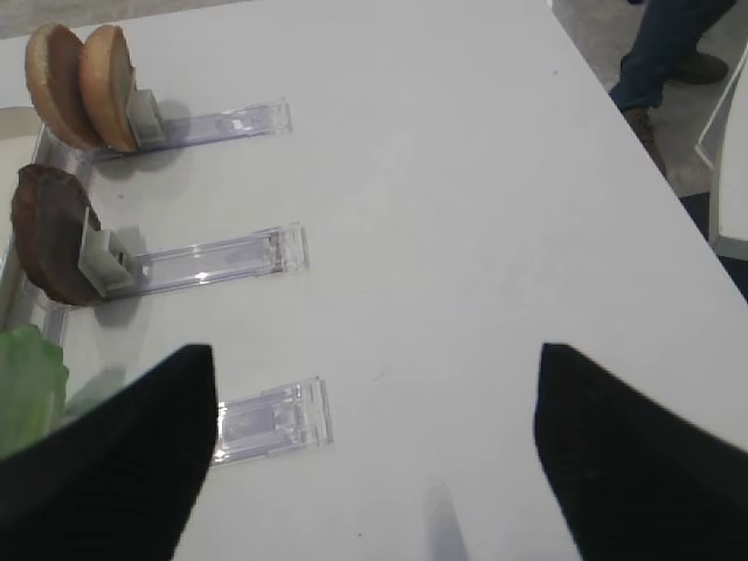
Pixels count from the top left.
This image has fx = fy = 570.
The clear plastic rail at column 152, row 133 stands 4.1 centimetres high.
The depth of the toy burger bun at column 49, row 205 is 33.7 centimetres.
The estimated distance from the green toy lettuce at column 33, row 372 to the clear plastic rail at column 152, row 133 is 23.8 centimetres.
